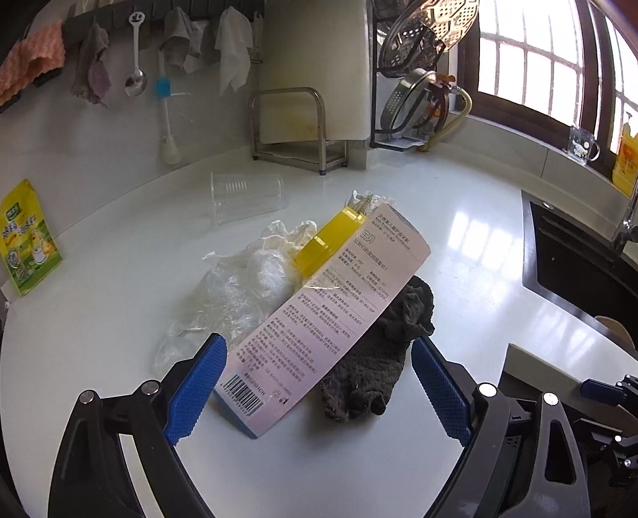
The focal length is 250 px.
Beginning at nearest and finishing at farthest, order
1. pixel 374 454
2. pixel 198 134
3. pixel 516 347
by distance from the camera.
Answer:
pixel 374 454 → pixel 516 347 → pixel 198 134

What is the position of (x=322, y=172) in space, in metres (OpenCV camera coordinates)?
(0.006, -0.162, 0.452)

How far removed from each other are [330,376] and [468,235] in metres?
0.26

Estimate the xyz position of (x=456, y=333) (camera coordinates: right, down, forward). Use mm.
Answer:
(113, 61, 179)

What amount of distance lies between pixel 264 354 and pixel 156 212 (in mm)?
362

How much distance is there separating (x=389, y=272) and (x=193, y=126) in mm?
486

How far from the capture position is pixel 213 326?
0.18m

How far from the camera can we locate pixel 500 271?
238 millimetres

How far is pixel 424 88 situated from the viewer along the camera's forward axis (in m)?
0.37

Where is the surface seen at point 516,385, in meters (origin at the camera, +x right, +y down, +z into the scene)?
(0.209, 0.131, 0.180)

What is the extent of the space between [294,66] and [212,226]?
0.35 m

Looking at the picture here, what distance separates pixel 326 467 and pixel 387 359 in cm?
8.2

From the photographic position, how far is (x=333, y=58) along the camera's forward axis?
0.33 meters

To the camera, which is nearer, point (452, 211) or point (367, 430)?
point (367, 430)

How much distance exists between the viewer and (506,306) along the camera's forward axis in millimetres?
197

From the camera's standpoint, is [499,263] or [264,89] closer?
[499,263]

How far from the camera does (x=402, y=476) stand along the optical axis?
0.10 metres

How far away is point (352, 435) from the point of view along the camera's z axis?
0.408 feet

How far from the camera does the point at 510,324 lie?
0.18 meters

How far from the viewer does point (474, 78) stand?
54.7 centimetres

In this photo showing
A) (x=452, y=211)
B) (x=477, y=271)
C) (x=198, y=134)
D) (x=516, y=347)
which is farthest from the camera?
(x=198, y=134)

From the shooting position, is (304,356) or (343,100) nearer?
(304,356)

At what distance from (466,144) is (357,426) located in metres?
0.73
